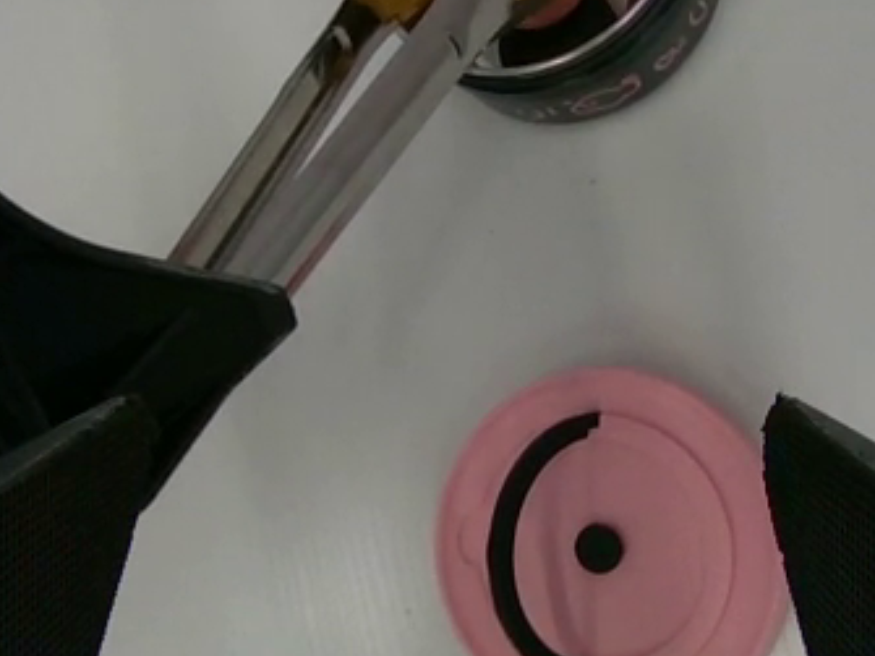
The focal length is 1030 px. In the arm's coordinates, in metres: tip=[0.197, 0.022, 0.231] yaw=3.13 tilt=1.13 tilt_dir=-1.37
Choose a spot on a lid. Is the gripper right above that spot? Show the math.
Lid: at (609, 550)
Spot straight below the gripper: (713, 453)
Gap right in the image: about -0.036 m
Gap up in the image: about -0.030 m
Image right, in the arm's axes = (cos(yaw), sin(yaw)) = (cos(3.13), sin(3.13)) = (-1.000, 0.012)
Image up, in the arm's axes = (-sin(yaw), cos(yaw)) = (-0.012, -1.000)
Move = gap right * image right + gap up * image up = -0.036 * (-1.000, 0.012) + (-0.030) * (-0.012, -1.000) = (0.036, 0.030) m
Goal = tip + move = (0.197, 0.022) + (0.036, 0.030) = (0.233, 0.052) m
Length of the move = sqrt(0.036^2 + 0.030^2) = 0.047 m
Lined up (within 0.02 m)? 0.047 >= 0.02, so no
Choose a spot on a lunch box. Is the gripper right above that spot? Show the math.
Lunch box: at (609, 66)
Spot straight below the gripper: (713, 453)
Gap right in the image: about -0.023 m
Gap up in the image: about 0.128 m
Image right, in the arm's axes = (cos(yaw), sin(yaw)) = (cos(3.13), sin(3.13)) = (-1.000, 0.012)
Image up, in the arm's axes = (-sin(yaw), cos(yaw)) = (-0.012, -1.000)
Move = gap right * image right + gap up * image up = -0.023 * (-1.000, 0.012) + 0.128 * (-0.012, -1.000) = (0.021, -0.128) m
Goal = tip + move = (0.197, 0.022) + (0.021, -0.128) = (0.218, -0.106) m
Length of the move = sqrt(0.021^2 + (-0.128)^2) = 0.130 m
Lined up (within 0.02 m)? 0.130 >= 0.02, so no
